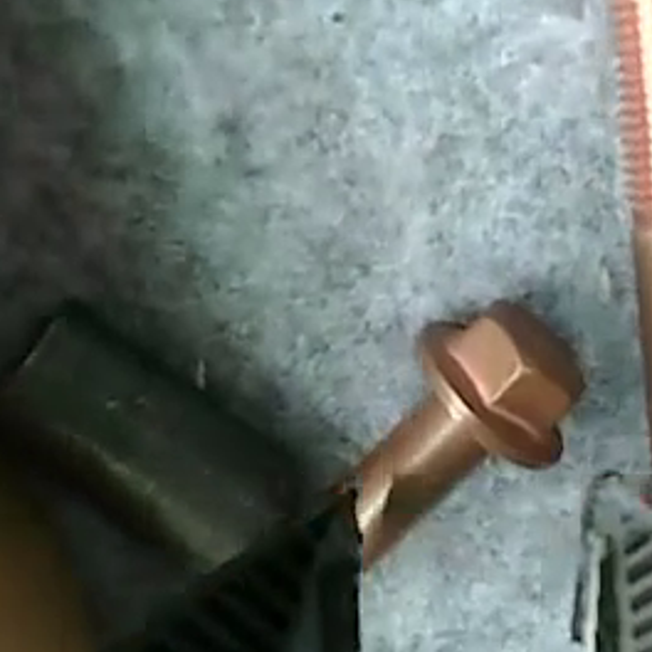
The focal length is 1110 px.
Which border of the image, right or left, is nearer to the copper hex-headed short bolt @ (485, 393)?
right
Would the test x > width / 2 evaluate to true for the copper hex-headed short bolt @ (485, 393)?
yes
